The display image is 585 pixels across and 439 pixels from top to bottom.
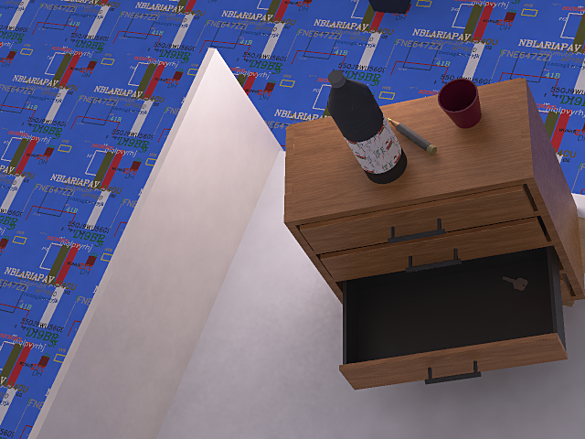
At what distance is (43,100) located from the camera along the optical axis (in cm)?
522.2

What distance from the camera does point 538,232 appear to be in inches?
119.61

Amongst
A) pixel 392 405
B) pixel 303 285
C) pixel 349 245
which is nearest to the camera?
pixel 349 245

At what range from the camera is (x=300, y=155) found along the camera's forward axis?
3.12 m

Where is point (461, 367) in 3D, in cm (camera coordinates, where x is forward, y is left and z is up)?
(311.4, -34.9, -30.5)

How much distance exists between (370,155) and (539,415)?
2.336ft

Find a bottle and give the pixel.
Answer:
(365, 129)

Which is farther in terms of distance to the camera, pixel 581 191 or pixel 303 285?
pixel 581 191

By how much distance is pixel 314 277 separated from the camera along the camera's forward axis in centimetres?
357.6

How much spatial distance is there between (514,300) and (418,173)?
1.299 feet

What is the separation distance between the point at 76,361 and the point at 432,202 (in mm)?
836

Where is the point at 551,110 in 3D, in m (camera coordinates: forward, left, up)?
(4.444, -0.765, 0.322)

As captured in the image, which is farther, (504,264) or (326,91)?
(326,91)

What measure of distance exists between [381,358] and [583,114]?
4.816ft

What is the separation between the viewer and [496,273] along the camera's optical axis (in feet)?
10.62

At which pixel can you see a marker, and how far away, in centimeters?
(414, 137), 301.4 centimeters

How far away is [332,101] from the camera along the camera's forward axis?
281.9 cm

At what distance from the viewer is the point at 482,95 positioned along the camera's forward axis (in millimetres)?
3029

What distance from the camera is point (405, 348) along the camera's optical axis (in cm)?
322.1
